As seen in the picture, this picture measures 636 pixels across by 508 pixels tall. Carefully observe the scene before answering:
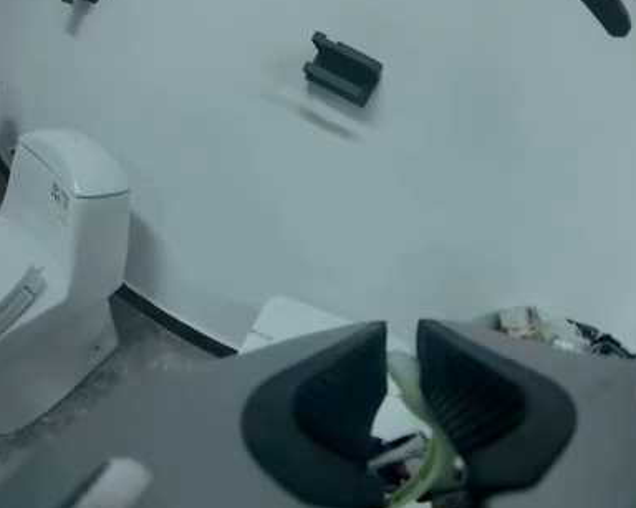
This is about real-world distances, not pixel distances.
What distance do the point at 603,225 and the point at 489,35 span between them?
0.756m

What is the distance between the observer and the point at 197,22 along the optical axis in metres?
0.533

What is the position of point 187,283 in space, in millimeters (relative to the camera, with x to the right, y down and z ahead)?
(-452, 112, 894)

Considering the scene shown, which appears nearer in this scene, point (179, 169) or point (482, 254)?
point (482, 254)

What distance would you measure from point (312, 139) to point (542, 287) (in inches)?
34.70

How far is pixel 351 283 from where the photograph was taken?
758mm

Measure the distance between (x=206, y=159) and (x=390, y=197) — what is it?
0.531 m

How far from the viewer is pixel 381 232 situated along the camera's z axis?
669 mm

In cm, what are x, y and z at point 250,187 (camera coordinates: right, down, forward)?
(-19.1, -17.7, 69.8)

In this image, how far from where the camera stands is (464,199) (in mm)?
578

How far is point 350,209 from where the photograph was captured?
661 millimetres

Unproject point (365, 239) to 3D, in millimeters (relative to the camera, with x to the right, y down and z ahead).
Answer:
(128, -39, 688)

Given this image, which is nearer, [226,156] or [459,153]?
[459,153]

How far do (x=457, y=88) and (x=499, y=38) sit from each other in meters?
0.195

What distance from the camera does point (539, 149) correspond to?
46.3 centimetres

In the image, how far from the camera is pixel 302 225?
0.711 metres

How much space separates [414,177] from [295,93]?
1.252 feet

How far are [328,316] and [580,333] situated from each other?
883 mm

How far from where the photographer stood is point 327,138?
597mm

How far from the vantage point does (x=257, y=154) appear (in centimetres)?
65.6
